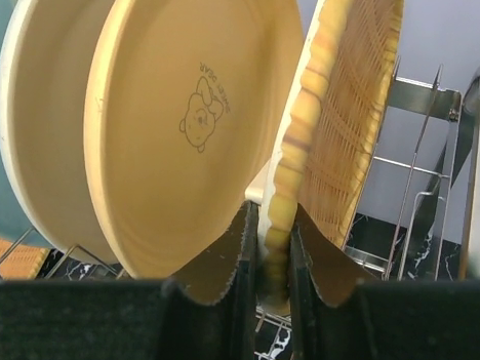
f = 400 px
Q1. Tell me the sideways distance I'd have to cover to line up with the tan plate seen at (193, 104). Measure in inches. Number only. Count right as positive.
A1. -1.7

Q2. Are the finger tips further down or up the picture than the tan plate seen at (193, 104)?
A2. down

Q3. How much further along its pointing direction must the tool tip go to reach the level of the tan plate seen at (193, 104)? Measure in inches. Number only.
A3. 3.2

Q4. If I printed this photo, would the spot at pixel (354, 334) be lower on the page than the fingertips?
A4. yes

